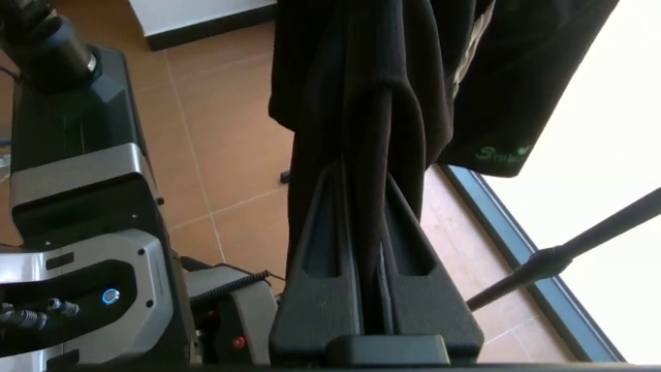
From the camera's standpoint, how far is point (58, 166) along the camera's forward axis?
0.418 metres

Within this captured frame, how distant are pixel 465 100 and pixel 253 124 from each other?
121.6 cm

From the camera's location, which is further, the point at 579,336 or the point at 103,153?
the point at 579,336

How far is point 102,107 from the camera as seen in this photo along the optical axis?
1.528ft

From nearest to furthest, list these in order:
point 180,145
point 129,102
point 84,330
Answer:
point 84,330, point 129,102, point 180,145

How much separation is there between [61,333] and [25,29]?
36.0 centimetres

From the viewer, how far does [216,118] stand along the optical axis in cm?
161.9

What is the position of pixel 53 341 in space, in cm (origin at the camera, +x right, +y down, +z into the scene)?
(-27.5, 15.1, 33.4)

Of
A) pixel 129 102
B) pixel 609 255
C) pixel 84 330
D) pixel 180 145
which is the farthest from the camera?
pixel 180 145

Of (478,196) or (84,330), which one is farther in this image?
(478,196)

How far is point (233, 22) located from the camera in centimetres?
191.3

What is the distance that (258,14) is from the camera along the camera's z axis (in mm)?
1917

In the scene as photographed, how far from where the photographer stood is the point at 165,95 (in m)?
1.708

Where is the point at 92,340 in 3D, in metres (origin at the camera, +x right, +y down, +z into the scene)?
(-0.233, 0.148, 0.330)

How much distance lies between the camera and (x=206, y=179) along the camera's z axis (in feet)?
4.774

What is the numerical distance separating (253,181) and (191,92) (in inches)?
25.96

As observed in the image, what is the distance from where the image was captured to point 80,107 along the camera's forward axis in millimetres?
460

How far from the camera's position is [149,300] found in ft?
1.167

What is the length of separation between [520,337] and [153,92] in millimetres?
1983

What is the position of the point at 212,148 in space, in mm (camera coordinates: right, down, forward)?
(-528, -197, 1534)

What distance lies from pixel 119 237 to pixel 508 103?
1.886ft

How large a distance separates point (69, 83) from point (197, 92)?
1.332m

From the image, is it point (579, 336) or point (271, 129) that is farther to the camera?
point (271, 129)
